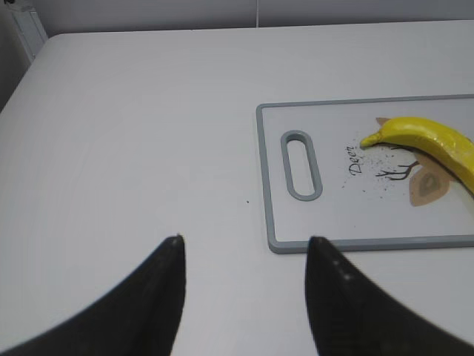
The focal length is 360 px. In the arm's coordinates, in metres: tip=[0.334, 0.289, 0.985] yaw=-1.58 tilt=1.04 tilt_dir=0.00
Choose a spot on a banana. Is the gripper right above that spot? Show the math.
Banana: pixel (435, 139)
Where the gripper would land: below the picture
Error right in the picture ≈ 0.218 m
Error up in the picture ≈ 0.244 m
Picture right, in the arm's axes = (cos(yaw), sin(yaw)) = (cos(-1.58), sin(-1.58)) = (-0.009, -1.000)
Picture up, in the arm's axes = (-sin(yaw), cos(yaw)) = (1.000, -0.009)
Move = error right × picture right + error up × picture up = 0.218 × (-0.009, -1.000) + 0.244 × (1.000, -0.009) = (0.242, -0.220) m
New position = tip + move = (0.334, 0.289) + (0.242, -0.220) = (0.576, 0.069) m
Length of the move = √(0.242² + (-0.220)²) = 0.327 m
Lined up (within 0.02 m)? 0.327 ≥ 0.02, so no
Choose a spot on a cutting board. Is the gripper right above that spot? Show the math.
Cutting board: pixel (381, 196)
Where the gripper would land: below the picture
Error right in the picture ≈ 0.150 m
Error up in the picture ≈ 0.183 m
Picture right, in the arm's axes = (cos(yaw), sin(yaw)) = (cos(-1.58), sin(-1.58)) = (-0.009, -1.000)
Picture up, in the arm's axes = (-sin(yaw), cos(yaw)) = (1.000, -0.009)
Move = error right × picture right + error up × picture up = 0.150 × (-0.009, -1.000) + 0.183 × (1.000, -0.009) = (0.182, -0.152) m
New position = tip + move = (0.334, 0.289) + (0.182, -0.152) = (0.516, 0.137) m
Length of the move = √(0.182² + (-0.152)²) = 0.237 m
Lined up (within 0.02 m)? 0.237 ≥ 0.02, so no
